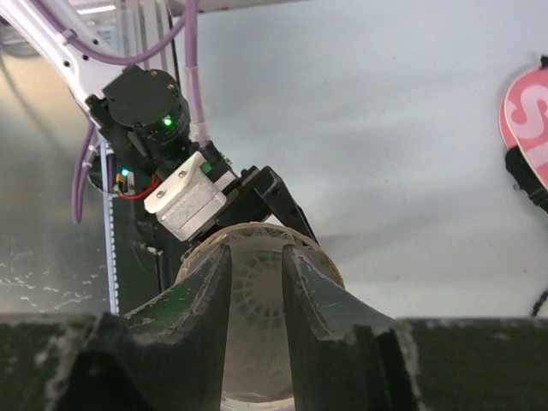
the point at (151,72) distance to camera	29 centimetres.
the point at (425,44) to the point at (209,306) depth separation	56 centimetres.
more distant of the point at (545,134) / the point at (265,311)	The point at (545,134).
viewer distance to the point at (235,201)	29 centimetres.
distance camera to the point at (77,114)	58 centimetres.
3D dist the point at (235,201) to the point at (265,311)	14 centimetres.
